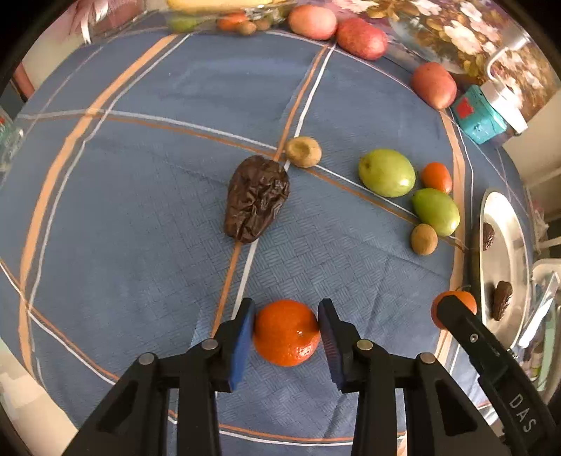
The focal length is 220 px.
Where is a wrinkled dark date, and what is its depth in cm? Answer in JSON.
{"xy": [259, 186], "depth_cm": 11.9}
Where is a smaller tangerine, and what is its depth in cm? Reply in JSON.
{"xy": [435, 176], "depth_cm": 15.5}
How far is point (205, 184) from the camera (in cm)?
14.0
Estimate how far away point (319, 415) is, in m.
0.122
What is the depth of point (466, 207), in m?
0.188
